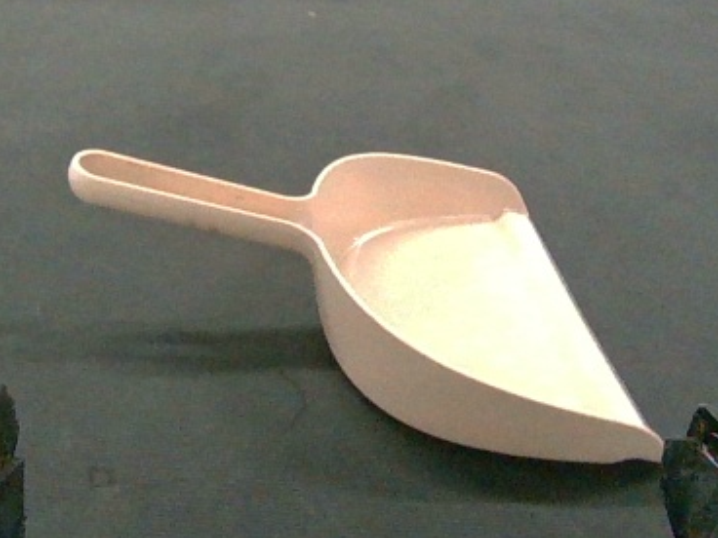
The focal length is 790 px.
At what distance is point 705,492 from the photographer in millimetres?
99

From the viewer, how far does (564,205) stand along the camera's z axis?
0.577 m

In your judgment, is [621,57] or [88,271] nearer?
[88,271]

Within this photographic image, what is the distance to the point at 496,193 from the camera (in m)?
0.537

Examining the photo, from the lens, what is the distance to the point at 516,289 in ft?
1.563

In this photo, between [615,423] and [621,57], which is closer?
[615,423]

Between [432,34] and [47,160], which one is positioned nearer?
[47,160]

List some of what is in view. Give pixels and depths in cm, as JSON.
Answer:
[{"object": "tray", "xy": [434, 297], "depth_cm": 45.7}]

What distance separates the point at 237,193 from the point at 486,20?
2.226ft

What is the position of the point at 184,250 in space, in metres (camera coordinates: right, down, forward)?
(-0.108, -0.012, 0.478)

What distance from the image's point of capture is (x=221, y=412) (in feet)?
1.211

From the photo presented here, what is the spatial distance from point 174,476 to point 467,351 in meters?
0.165

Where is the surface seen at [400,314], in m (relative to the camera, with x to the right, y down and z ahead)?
(0.022, 0.025, 0.440)

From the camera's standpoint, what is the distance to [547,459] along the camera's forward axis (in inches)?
14.06

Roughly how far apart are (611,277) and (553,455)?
0.593 feet

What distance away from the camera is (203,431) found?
1.173ft

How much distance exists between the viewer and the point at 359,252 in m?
0.483

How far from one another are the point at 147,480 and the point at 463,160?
38.8 centimetres
